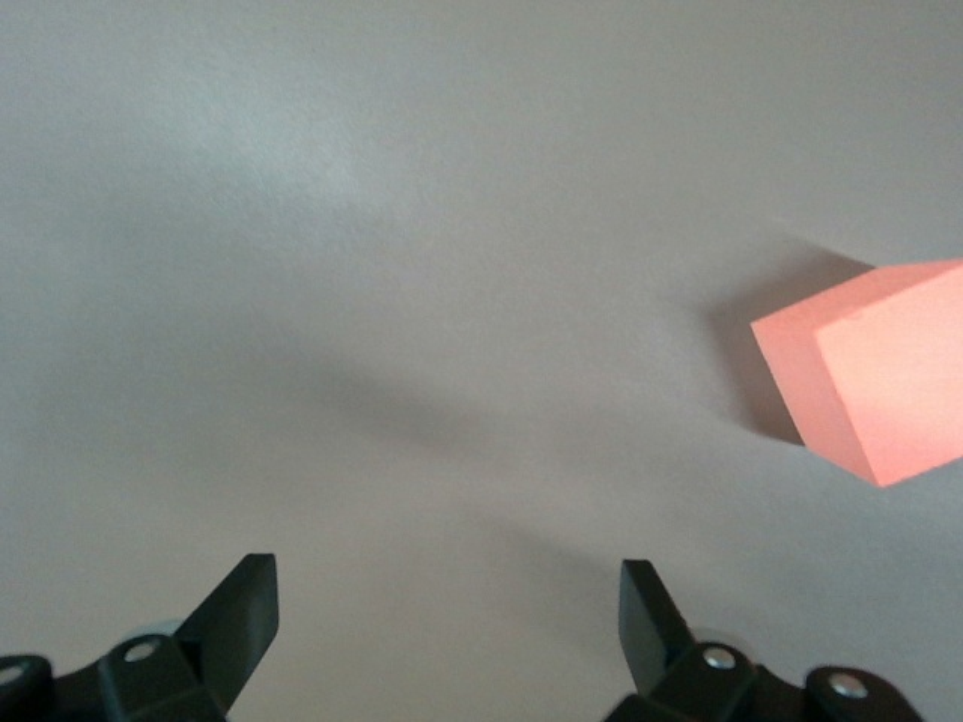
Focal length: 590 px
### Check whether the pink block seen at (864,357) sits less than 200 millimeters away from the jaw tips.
Yes

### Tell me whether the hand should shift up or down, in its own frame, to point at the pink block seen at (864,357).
Up

